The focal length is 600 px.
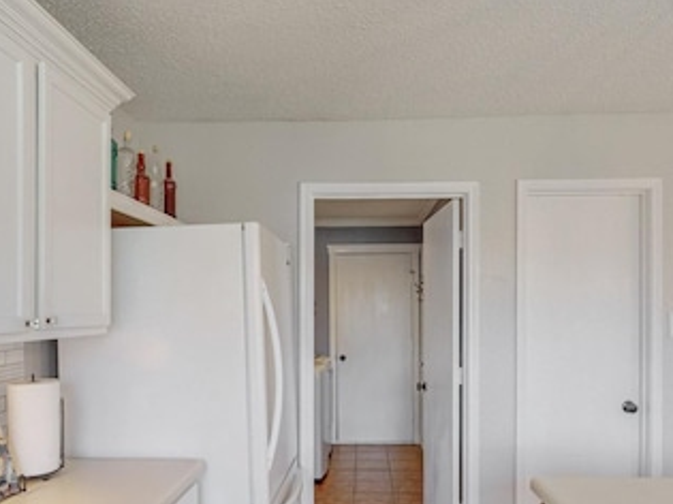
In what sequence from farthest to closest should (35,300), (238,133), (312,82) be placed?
1. (238,133)
2. (312,82)
3. (35,300)

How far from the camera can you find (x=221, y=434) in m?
1.97

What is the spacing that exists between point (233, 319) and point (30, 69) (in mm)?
904

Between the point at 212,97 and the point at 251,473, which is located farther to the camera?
the point at 212,97

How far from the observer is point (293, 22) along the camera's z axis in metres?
2.07

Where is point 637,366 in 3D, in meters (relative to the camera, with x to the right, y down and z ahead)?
(1.49, 0.57, 2.87)

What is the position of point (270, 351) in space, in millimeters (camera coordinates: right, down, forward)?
(-246, 379, 2207)

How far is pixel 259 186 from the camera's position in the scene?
3044mm

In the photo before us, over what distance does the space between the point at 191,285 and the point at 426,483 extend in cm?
231

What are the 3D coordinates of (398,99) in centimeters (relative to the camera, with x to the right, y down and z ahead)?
(28, -67, 275)

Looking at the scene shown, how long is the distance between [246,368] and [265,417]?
184mm

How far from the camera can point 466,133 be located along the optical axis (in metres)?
2.99

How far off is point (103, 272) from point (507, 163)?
6.44ft

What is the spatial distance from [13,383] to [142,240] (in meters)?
0.60

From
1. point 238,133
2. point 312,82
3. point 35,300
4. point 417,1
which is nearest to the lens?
point 35,300

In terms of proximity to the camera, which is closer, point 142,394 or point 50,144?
point 50,144

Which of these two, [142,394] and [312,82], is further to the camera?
[312,82]

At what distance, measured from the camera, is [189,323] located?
78.9 inches

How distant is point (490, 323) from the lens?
2.90m

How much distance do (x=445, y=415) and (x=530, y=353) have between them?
1.82 ft

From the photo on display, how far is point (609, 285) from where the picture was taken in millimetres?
2928

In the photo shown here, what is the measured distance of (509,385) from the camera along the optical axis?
2.86 m

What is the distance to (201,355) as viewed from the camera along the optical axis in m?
1.99
